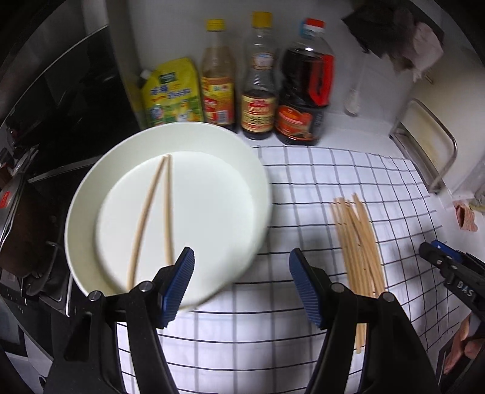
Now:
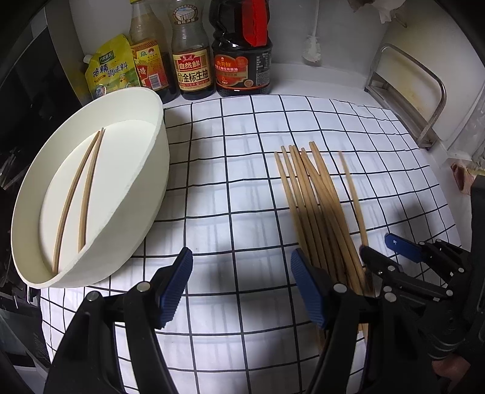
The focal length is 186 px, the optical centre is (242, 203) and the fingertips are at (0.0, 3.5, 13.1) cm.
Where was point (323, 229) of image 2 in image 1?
[362, 263]
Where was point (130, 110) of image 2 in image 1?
[205, 144]
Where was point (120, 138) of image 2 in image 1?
[194, 169]
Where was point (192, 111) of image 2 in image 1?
[261, 155]
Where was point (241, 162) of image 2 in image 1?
[306, 210]
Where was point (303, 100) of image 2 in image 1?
[347, 155]
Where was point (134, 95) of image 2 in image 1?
[212, 132]
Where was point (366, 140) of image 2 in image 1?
[390, 191]
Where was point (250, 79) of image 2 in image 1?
[309, 132]
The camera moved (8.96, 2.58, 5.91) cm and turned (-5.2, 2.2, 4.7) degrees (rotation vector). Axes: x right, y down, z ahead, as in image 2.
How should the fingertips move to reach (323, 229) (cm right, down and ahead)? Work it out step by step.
In image 1: (362, 263)
Lens distortion: too large to triangulate
Estimated depth ≈ 17.7 cm
Right of the camera ≈ 8.4 cm
Down from the camera ≈ 2.7 cm
Offset = (right, down, depth) − fingertips = (8.4, 2.7, 17.7) − (0.0, 3.5, 13.1) = (8.4, -0.8, 4.6) cm
Between the fingers? no
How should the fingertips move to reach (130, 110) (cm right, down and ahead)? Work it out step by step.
In image 1: (205, 144)
Lens distortion: too large to triangulate
Estimated depth ≈ 22.6 cm
Right of the camera ≈ -17.5 cm
Down from the camera ≈ -14.6 cm
Offset = (right, down, depth) − fingertips = (-17.5, -14.6, 22.6) − (0.0, 3.5, 13.1) = (-17.5, -18.1, 9.5) cm
Between the fingers? no
